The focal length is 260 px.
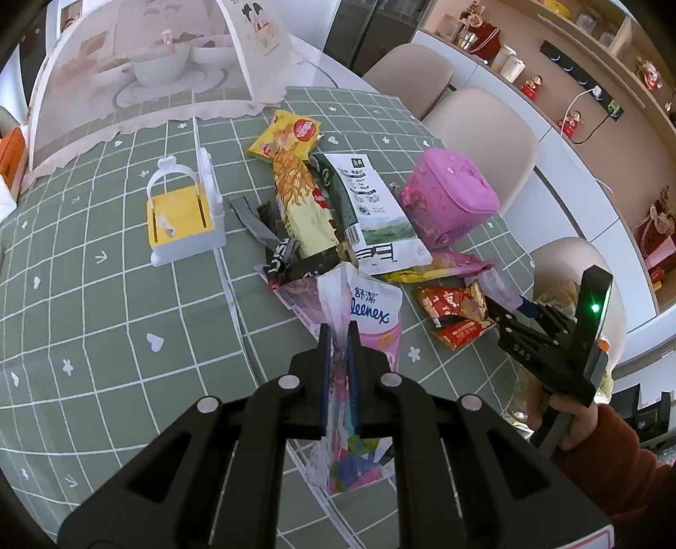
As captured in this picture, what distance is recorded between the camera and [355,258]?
209 mm

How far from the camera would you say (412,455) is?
0.048 meters

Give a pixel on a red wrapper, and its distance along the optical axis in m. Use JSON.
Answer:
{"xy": [452, 309], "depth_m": 0.235}

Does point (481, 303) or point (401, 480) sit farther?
point (481, 303)

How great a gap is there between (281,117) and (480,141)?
2.424ft

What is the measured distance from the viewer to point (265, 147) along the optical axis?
26.4cm

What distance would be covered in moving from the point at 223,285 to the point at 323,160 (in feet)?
0.536

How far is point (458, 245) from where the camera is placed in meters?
0.307

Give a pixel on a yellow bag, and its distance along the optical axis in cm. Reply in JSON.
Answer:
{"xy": [296, 178], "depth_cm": 22.1}

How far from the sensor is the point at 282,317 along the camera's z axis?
0.656ft

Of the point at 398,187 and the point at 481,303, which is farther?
the point at 398,187

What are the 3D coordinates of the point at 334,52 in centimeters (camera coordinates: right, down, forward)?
(-1.1, -157.4, 138.3)

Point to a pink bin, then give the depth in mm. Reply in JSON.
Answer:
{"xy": [448, 203], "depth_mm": 211}

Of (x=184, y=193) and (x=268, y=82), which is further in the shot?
(x=268, y=82)

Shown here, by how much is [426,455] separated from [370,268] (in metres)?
0.173

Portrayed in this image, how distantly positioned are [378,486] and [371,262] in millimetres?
189

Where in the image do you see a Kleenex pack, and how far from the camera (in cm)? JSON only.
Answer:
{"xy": [372, 308], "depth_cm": 14.1}

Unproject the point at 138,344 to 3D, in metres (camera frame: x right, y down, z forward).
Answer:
(-0.152, 0.057, 0.151)

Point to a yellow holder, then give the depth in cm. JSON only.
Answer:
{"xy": [180, 218], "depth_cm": 18.0}

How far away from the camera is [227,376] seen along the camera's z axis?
165 millimetres

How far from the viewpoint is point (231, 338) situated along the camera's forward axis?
17.9cm

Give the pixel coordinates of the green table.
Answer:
(106, 296)

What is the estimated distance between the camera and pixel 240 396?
0.162 m
